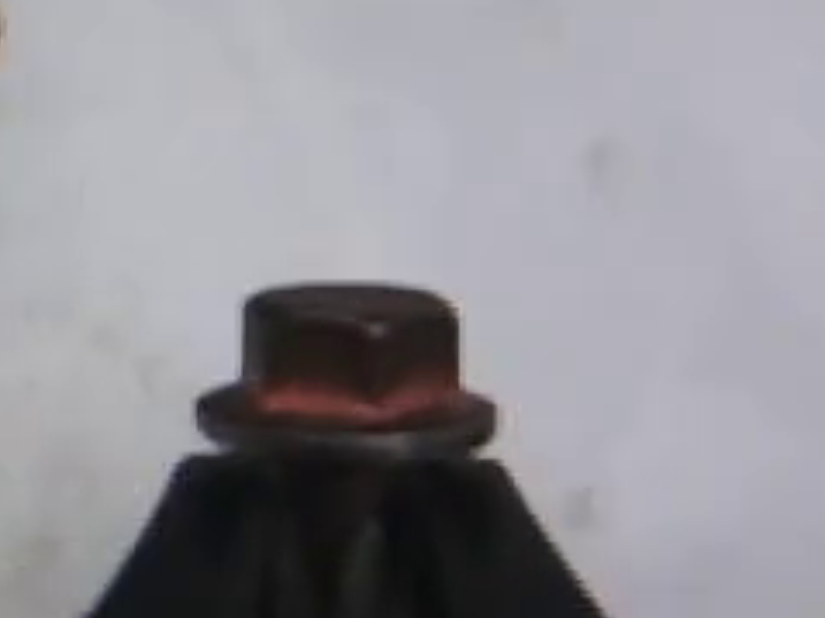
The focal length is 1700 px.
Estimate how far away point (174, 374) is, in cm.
43.4
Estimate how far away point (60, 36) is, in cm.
47.5
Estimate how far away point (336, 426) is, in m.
0.106
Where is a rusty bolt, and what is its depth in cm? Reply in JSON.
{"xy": [343, 364], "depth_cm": 10.7}
